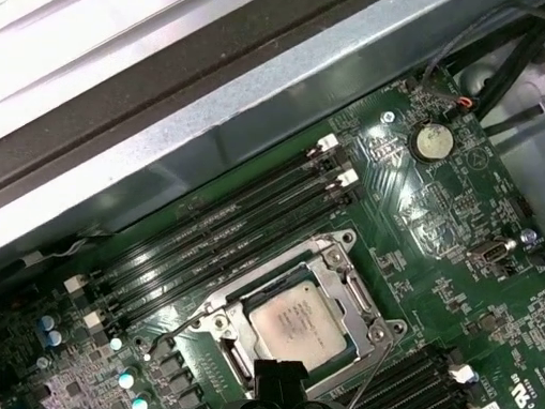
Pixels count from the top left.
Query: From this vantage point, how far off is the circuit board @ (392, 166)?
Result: approx. 0.237 metres
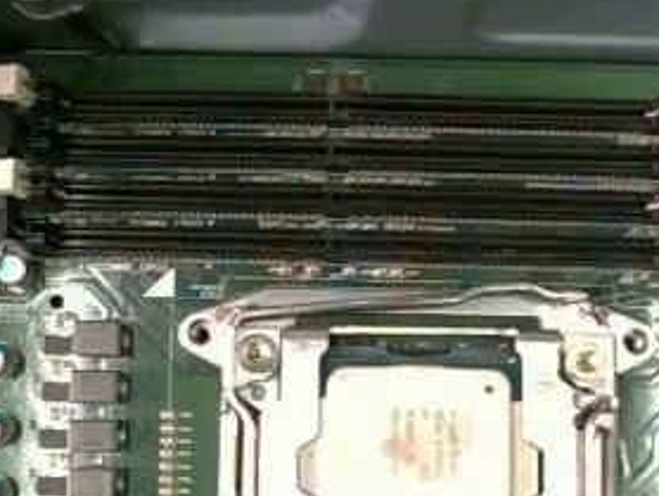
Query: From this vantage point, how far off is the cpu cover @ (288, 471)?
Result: approx. 0.192 metres
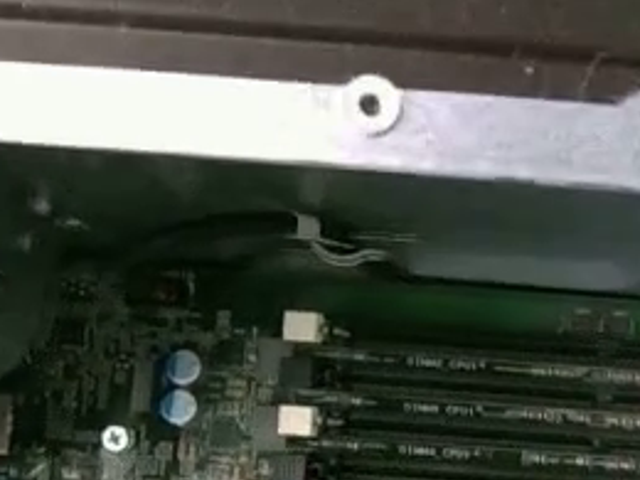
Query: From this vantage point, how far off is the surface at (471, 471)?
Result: approx. 0.219 metres
